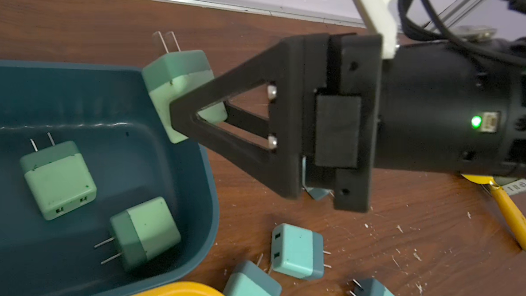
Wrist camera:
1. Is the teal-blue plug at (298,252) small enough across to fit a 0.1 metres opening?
yes
